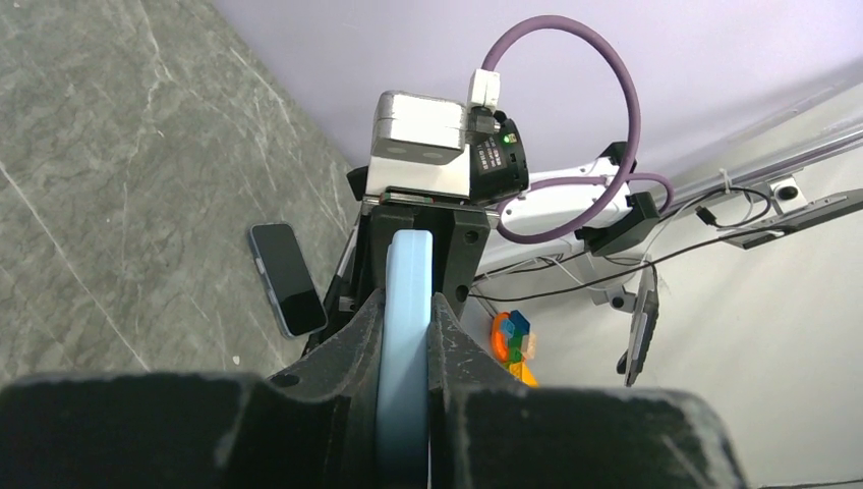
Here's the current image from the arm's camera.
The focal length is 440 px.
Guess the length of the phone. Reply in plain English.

Somewhere around 5.8 inches.

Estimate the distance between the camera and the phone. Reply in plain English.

Roughly 21.6 inches from the viewpoint.

